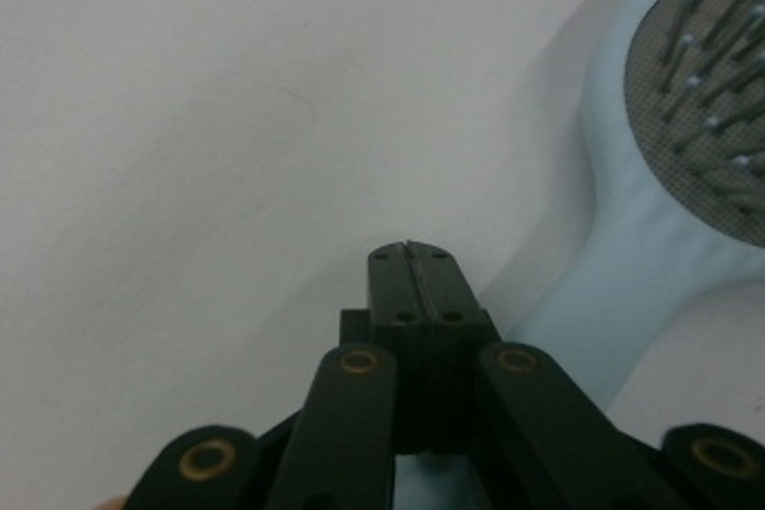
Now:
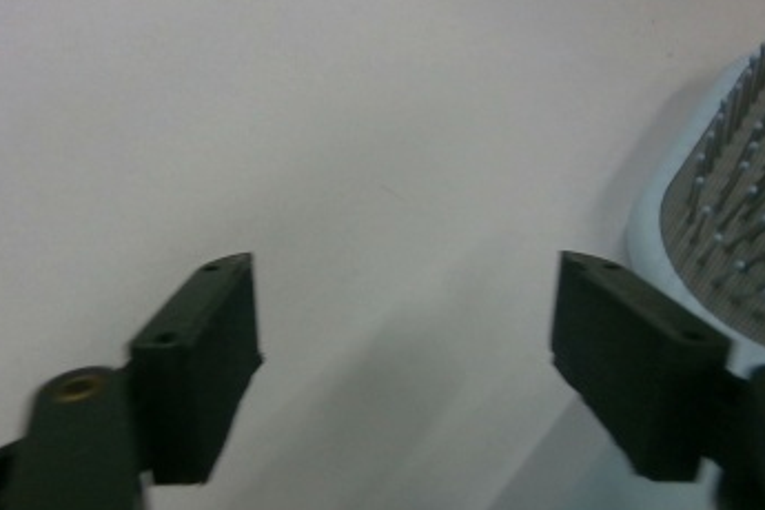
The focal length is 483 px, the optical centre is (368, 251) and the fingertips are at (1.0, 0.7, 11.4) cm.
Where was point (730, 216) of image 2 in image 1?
[721, 53]
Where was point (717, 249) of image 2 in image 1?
[690, 101]
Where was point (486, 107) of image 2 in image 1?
out of view
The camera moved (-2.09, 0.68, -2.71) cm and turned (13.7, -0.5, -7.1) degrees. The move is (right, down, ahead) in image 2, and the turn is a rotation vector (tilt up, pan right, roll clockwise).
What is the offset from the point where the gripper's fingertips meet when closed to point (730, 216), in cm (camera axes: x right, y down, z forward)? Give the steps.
Same point in image 1: (721, 53)
Lens distortion: small
Without the rotation = (721, 53) rotated by (-13.7, 0.5, 7.1) degrees = (722, 219)
Disparity in x = 722 - 730 = -8 px, too small to triangulate
Depth: about 14.5 cm
Right of the camera = (x - centre x) * depth / focal length = (730 - 368) * 14.5 / 483 = 10.9 cm
Down from the camera = (y - centre y) * depth / focal length = (216 - 251) * 14.5 / 483 = -1.1 cm
From the fingertips = (right, down, depth) - fingertips = (10.9, -1.1, 14.5) - (1.0, 0.7, 11.4) = (9.9, -1.8, 3.1) cm
If I closed now, would that point be between the fingertips? no
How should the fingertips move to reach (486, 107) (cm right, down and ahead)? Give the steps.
Same point in image 1: out of view, so can't triangulate
Depth: about 17.8 cm
Right of the camera = (x - centre x) * depth / focal length = (486 - 368) * 17.8 / 483 = 4.3 cm
Down from the camera = (y - centre y) * depth / focal length = (107 - 251) * 17.8 / 483 = -5.3 cm
From the fingertips = (right, down, depth) - fingertips = (4.3, -5.3, 17.8) - (1.0, 0.7, 11.4) = (3.3, -6.0, 6.4) cm
If I closed now, would that point be between the fingertips? no
